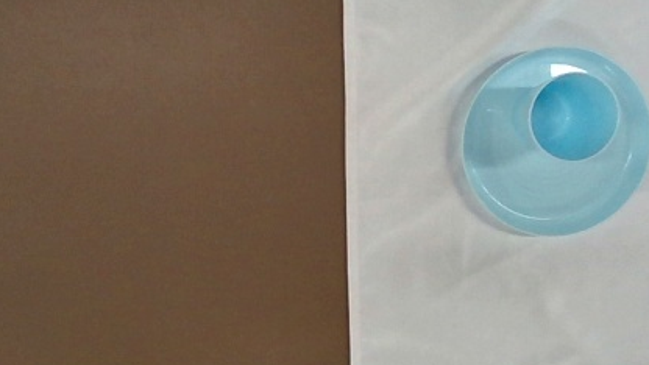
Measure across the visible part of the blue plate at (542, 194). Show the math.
Actual size ≈ 18.5 cm
Edges: (556, 49), (556, 234)
Apparent size = 234 - 49 = 185 px
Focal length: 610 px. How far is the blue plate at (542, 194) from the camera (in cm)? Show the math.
Distance from the camera = focal length * actual size / apparent size = 610 * 18.5 / 185 = 61.0 cm
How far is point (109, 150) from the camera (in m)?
0.614
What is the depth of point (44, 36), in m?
0.596
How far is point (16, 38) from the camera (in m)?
0.597
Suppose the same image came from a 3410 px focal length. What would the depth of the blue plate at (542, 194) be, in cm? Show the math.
Distance from the camera = focal length * actual size / apparent size = 3410 * 18.5 / 185 = 341.0 cm
